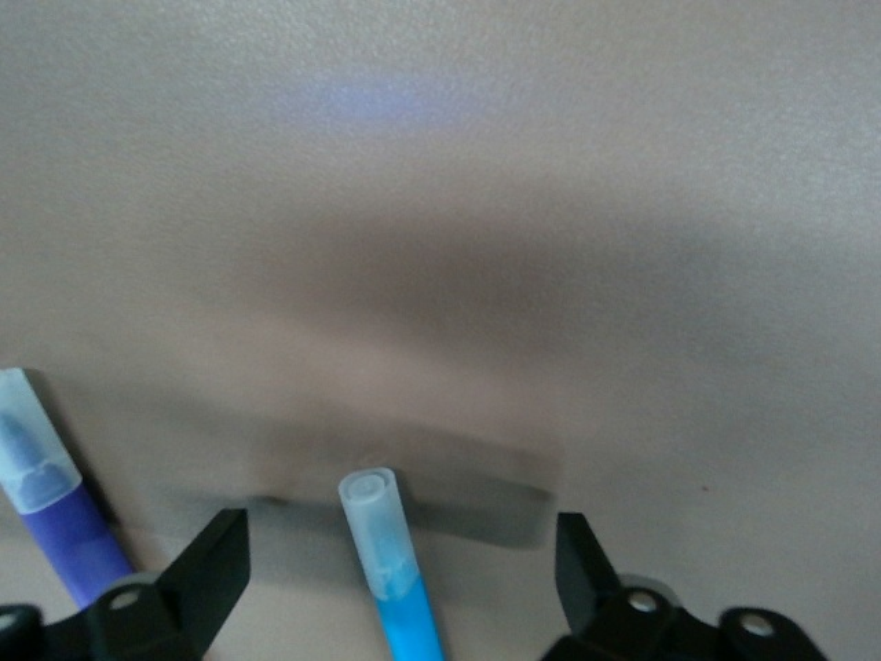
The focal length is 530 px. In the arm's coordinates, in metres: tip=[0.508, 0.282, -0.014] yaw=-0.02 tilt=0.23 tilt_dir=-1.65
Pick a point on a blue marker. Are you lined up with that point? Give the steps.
Blue marker: pixel (368, 492)
Spot straight below the gripper: (408, 526)
Offset right in the image ≈ -0.008 m
Offset up in the image ≈ 0.023 m
Image right, in the arm's axes = (cos(yaw), sin(yaw)) = (cos(-0.02), sin(-0.02)) = (1.000, -0.020)
Image up, in the arm's axes = (-sin(yaw), cos(yaw)) = (0.020, 1.000)
Move = offset right * image right + offset up * image up = -0.008 * (1.000, -0.020) + 0.023 * (0.020, 1.000) = (-0.008, 0.023) m
Target = tip + move = (0.508, 0.282) + (-0.008, 0.023) = (0.500, 0.305) m
Length of the move = sqrt((-0.008)^2 + 0.023^2) = 0.024 m
Lined up (within 0.02 m)? 0.024 >= 0.02, so no
